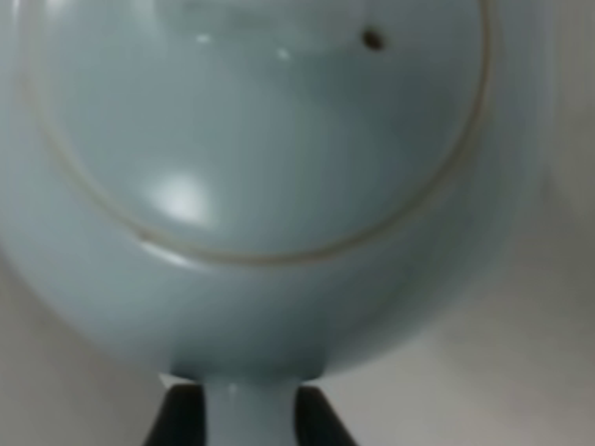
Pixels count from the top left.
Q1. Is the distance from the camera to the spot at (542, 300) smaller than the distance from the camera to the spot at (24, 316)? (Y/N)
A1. Y

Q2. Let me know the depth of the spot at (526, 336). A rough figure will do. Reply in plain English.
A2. Measured from the camera, the spot at (526, 336) is 0.24 m away.

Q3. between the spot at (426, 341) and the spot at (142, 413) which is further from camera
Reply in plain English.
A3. For the spot at (426, 341) versus the spot at (142, 413), the deeper object is the spot at (142, 413).

